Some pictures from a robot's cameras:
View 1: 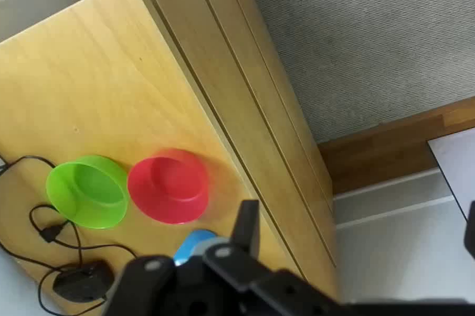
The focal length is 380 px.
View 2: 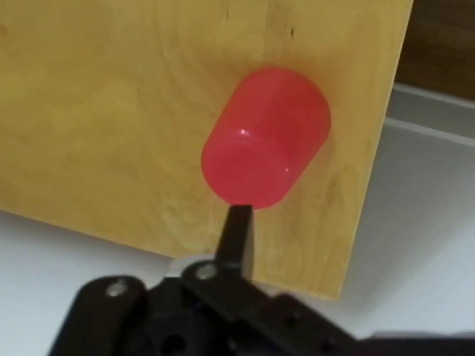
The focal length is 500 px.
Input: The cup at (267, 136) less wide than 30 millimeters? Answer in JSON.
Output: {"value": false}
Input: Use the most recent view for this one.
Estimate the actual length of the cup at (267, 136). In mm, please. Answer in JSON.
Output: {"value_mm": 101}
